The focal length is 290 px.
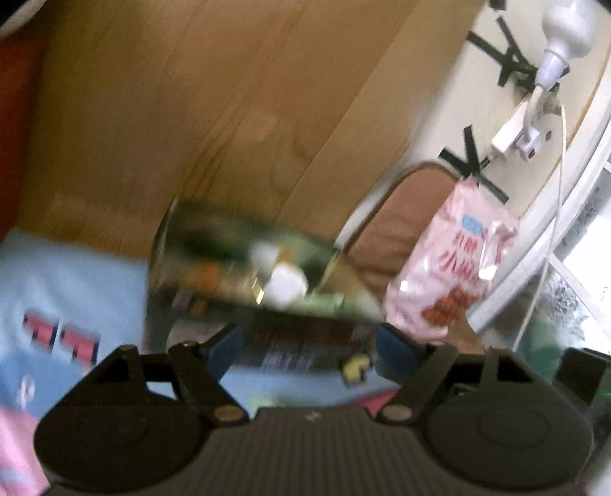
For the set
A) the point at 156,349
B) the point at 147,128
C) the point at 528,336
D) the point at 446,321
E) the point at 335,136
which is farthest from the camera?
the point at 528,336

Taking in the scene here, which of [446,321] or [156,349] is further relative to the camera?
[446,321]

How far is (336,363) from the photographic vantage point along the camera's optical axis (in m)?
0.263

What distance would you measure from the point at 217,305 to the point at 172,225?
0.121 m

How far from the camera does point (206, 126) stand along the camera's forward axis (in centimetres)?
23.3

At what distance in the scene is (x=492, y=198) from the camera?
427mm

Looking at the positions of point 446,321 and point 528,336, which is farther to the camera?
point 528,336

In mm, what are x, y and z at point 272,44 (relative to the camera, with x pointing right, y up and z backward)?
(-35, 189, -193)

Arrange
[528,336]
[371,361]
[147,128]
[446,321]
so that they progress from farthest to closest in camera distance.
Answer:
[528,336]
[446,321]
[371,361]
[147,128]

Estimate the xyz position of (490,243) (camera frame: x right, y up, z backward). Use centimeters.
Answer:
(25.1, 2.6, -34.3)

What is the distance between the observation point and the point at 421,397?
0.212 feet

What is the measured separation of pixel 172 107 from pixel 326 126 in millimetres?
151

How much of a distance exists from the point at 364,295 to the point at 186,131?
23.4 cm

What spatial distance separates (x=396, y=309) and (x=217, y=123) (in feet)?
1.071

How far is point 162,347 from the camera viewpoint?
18.5cm

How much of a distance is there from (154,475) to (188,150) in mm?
272

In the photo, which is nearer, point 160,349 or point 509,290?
point 160,349

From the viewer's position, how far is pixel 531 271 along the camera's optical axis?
1.636 ft

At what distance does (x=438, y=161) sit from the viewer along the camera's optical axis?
34.6 cm

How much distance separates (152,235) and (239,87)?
0.181 m

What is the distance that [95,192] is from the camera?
0.755ft

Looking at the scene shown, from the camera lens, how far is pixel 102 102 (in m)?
0.177

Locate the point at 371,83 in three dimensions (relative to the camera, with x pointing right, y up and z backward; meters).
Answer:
(0.058, 0.175, -0.235)
